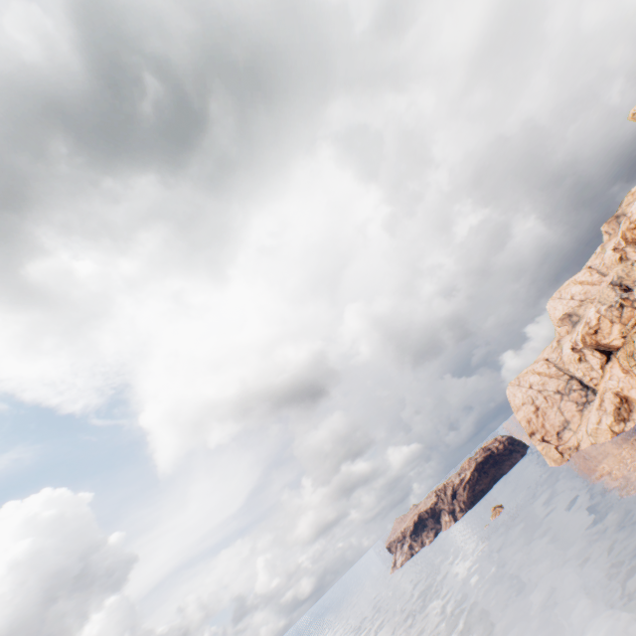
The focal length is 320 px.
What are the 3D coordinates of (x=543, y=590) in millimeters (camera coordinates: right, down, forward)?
(41672, 50504, 58875)

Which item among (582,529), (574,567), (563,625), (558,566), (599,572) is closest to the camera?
(563,625)

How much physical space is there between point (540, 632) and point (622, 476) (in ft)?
131

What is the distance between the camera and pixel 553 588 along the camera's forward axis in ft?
187

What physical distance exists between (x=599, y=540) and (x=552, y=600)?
14.2m

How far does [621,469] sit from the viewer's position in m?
72.8

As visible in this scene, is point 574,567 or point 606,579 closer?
point 606,579

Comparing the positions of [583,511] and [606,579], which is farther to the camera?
[583,511]

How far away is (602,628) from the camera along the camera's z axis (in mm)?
42375

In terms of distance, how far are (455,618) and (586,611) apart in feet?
137

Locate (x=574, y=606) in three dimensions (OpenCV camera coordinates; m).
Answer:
(39.91, 44.85, 49.41)

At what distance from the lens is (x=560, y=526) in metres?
73.2

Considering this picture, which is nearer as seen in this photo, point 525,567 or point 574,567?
point 574,567

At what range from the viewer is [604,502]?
2638 inches

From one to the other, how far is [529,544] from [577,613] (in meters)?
34.6

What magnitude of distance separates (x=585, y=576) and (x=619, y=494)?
22.1 m

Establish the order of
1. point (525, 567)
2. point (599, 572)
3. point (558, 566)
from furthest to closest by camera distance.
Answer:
point (525, 567), point (558, 566), point (599, 572)

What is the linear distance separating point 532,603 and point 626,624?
22.7 metres

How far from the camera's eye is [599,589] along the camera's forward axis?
48.3 m

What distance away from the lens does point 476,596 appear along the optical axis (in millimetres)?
77062

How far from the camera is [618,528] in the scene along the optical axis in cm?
5672

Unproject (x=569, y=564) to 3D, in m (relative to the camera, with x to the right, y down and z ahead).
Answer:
(46.64, 45.72, 58.88)

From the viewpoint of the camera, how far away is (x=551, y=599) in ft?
181
